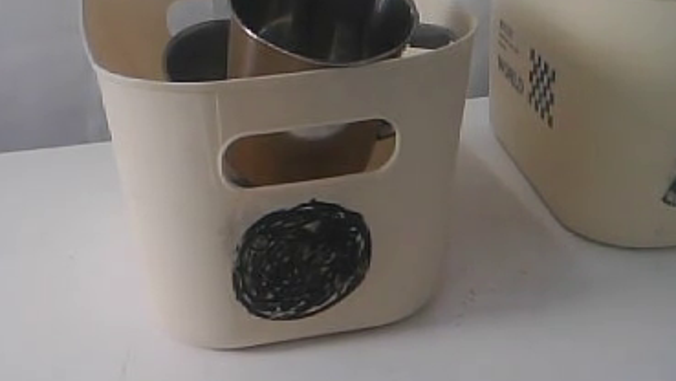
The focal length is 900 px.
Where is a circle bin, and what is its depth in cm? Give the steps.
Location: (284, 198)
Edge pixels: (118, 166), (462, 113)
Span in pixels = √((462 - 118)² + (166 - 113)²) = 348 px
Real span ≈ 17.1 cm
Distance = focal length · real span / span in pixels = 900 · 17.1 / 348 = 44.2 cm
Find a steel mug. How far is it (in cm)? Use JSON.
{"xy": [319, 8], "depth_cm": 54.7}
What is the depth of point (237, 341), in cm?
49.8
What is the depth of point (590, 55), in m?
0.513
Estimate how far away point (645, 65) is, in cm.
48.3
